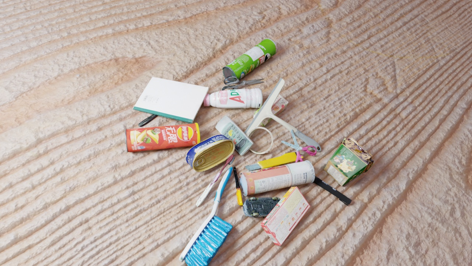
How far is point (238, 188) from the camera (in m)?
0.989
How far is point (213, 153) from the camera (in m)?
0.978
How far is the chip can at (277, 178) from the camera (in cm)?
100.1
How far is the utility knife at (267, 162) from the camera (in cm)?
105.9
